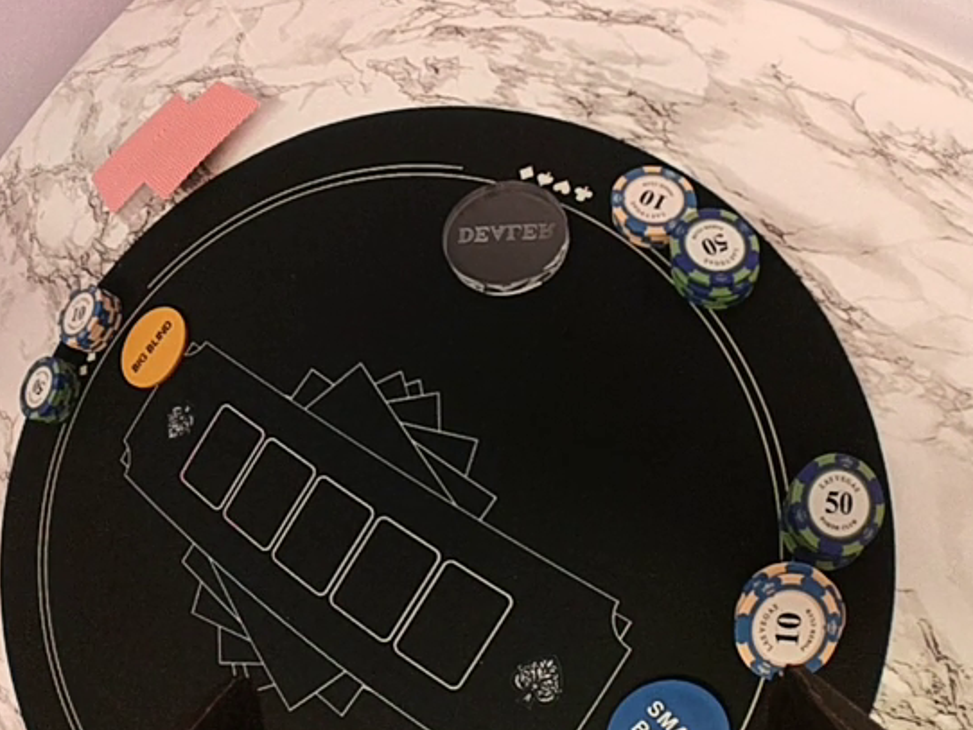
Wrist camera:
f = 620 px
Query: From the camera's view, which way would the orange BIG BLIND button at x=157, y=341 have to be slid to move it away from the gripper, right or left?
Result: left
Query: Would turning the camera right reduce the error in centring the orange BIG BLIND button at x=157, y=341?
Result: no
